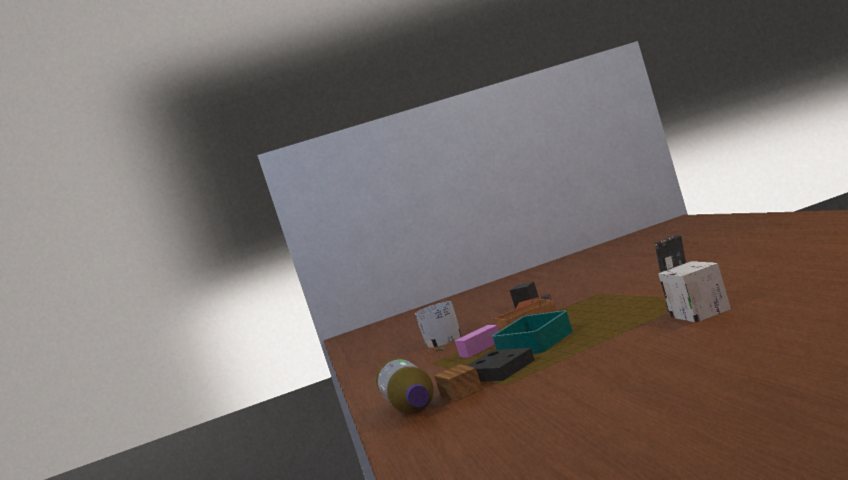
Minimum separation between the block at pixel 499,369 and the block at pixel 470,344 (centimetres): 9.1
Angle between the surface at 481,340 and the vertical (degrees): 1
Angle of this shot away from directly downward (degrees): 86
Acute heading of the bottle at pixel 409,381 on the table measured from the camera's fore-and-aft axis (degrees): 14
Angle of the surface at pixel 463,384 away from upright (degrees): 0
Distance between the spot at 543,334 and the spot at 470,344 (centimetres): 15.9
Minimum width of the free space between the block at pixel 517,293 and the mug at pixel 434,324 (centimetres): 13.3
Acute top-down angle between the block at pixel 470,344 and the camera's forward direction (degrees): 57
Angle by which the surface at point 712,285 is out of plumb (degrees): 0
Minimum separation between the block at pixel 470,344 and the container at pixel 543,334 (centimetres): 4.8
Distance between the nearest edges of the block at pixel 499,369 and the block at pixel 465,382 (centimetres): 1.3
